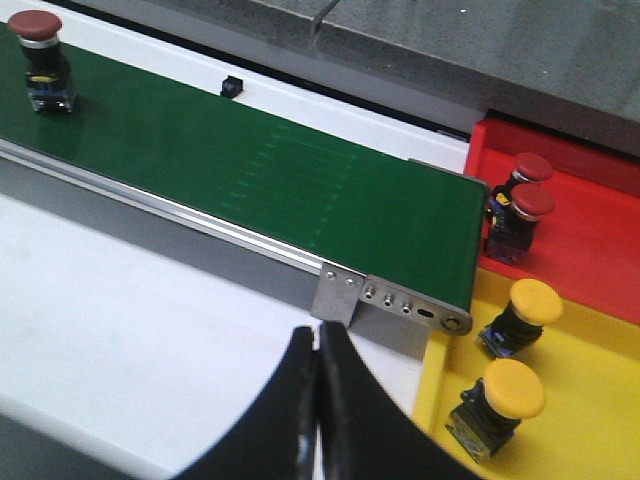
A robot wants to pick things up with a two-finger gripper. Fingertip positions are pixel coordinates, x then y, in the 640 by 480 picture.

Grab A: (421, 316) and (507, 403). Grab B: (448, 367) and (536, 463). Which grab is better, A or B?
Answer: B

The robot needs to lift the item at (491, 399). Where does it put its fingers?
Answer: [[460, 371], [537, 443]]

